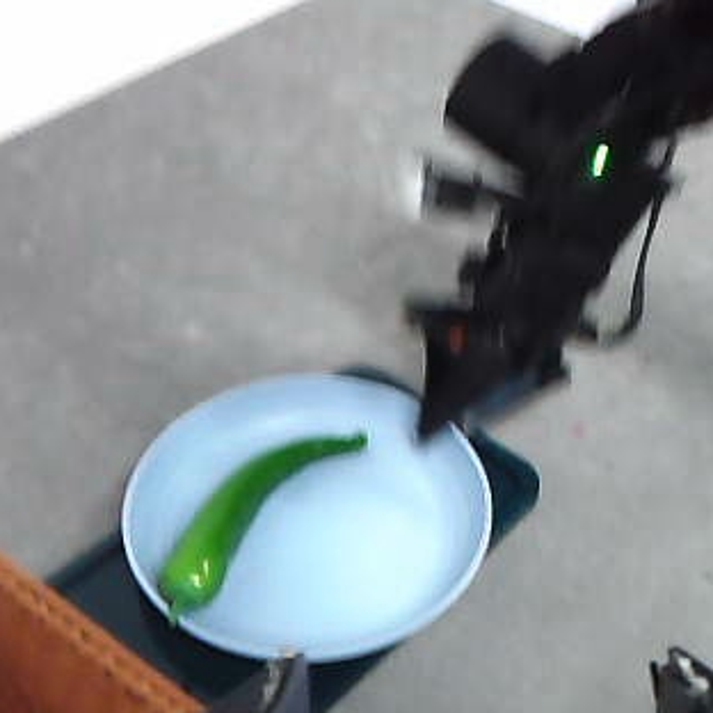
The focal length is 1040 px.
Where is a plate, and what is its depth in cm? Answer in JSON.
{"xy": [364, 545], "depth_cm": 60.4}
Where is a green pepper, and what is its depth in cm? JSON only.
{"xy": [190, 577], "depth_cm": 54.7}
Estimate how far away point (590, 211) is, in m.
0.531
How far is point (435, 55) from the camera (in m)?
1.005
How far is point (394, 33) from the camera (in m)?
1.030
